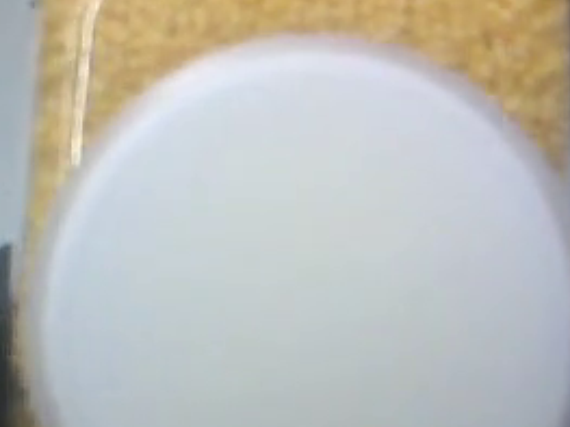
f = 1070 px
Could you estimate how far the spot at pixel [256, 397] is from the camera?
8.0 cm from the camera.
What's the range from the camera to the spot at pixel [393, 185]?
8.1 cm.
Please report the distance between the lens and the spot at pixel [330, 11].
Somewhere near 10.2 cm.
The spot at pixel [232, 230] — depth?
I'd estimate 8.1 cm.
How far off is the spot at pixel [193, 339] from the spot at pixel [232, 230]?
0.8 cm
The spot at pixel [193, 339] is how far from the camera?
The camera is 8.1 cm from the spot at pixel [193, 339].
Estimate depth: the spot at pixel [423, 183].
8.1 cm from the camera.
